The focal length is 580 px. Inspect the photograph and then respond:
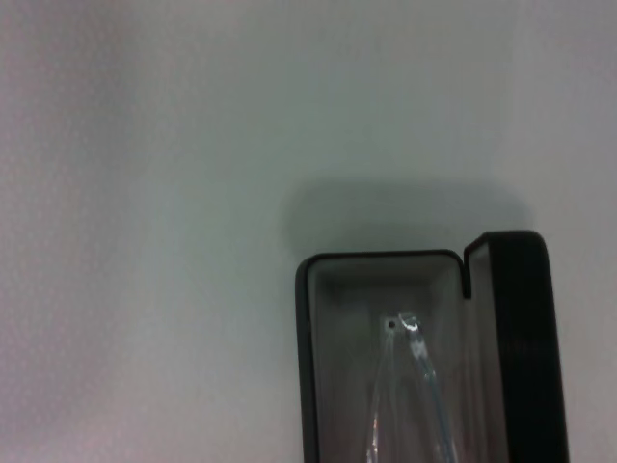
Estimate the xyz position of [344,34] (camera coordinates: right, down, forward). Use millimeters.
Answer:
(12, -82, 243)

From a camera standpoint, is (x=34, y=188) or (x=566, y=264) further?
(x=566, y=264)

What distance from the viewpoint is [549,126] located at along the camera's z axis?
0.266 metres

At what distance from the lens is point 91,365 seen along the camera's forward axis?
206 millimetres

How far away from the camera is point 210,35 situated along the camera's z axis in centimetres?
22.8

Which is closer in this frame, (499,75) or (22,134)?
(22,134)

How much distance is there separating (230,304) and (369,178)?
7.6 cm

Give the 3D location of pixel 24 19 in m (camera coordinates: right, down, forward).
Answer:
(-0.103, -0.076, 0.209)

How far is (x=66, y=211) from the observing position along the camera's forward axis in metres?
0.208

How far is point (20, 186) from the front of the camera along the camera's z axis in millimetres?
204

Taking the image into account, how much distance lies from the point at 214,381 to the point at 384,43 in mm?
154

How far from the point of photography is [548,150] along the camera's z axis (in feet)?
0.867

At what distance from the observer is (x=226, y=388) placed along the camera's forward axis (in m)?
0.219

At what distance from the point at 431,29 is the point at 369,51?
1.25 inches

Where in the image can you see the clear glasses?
(405, 385)

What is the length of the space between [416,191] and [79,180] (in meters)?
0.132

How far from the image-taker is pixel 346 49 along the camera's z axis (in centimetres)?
24.3
